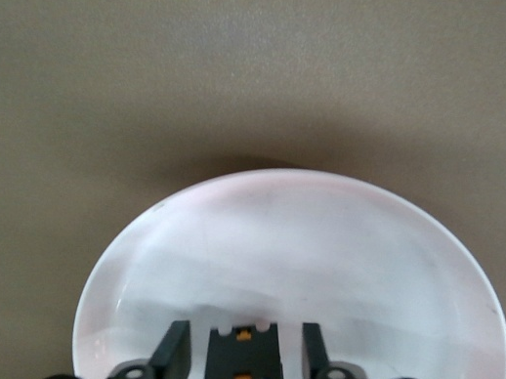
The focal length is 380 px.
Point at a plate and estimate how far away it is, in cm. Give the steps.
Location: (288, 248)
Edges: (78, 305), (497, 301)
Size in the image = √((497 - 78)² + (305 - 301)²) = 419 px
Real size ≈ 16.7 cm
Distance from the camera = focal length × real size / size in the image = 380 × 16.7 / 419 = 15.1 cm
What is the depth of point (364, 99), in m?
0.15
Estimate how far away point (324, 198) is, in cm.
14.9
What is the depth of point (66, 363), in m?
0.19
